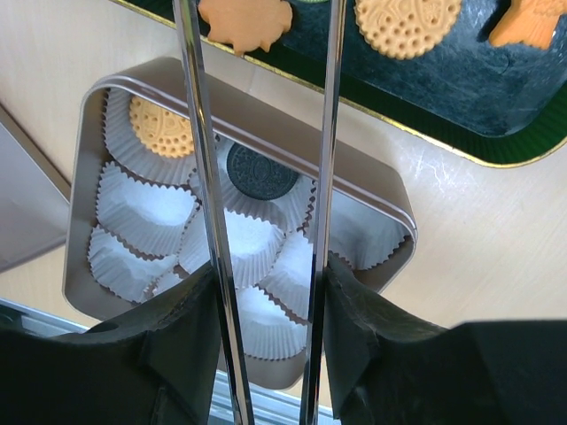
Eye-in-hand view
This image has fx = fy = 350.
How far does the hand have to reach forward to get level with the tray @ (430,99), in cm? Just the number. 8.9
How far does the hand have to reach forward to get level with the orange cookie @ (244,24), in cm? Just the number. 9.1
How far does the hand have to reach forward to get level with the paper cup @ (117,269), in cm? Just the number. 6.4
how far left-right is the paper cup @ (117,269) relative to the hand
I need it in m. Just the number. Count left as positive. 0.128
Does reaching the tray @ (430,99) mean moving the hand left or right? right
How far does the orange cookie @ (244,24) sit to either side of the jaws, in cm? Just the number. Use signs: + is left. 1.3
